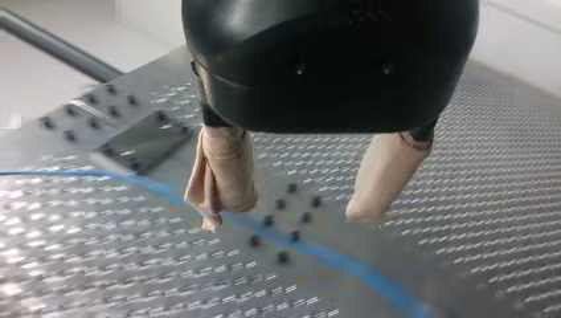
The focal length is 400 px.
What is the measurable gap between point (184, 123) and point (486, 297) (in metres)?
0.371

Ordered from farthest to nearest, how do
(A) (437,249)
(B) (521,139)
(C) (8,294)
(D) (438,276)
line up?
1. (B) (521,139)
2. (A) (437,249)
3. (D) (438,276)
4. (C) (8,294)

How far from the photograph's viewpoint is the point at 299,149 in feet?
1.632

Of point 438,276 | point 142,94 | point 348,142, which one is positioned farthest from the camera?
point 348,142

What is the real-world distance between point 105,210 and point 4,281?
92 millimetres

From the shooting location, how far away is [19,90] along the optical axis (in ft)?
4.758

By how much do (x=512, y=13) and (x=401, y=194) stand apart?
3.339 feet

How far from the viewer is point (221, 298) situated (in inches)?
12.77

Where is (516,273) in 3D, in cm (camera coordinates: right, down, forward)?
(25.3, 11.1, 44.1)

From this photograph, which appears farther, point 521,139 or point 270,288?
point 521,139

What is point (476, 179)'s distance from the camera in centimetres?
55.8

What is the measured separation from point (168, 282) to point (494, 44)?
1.286 meters

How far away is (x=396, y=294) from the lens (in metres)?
0.375

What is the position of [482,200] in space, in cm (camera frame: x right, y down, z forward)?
(25.6, 3.8, 52.4)

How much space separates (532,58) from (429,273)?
1.122 meters

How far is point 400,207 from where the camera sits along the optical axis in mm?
469

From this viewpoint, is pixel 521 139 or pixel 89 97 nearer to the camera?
pixel 89 97

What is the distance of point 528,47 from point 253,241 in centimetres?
122.6

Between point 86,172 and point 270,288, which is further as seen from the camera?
point 86,172

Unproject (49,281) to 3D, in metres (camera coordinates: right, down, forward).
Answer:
(-0.173, 0.081, 0.297)

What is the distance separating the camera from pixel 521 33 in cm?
121.2

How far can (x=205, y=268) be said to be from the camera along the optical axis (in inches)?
13.40

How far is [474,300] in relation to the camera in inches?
15.60
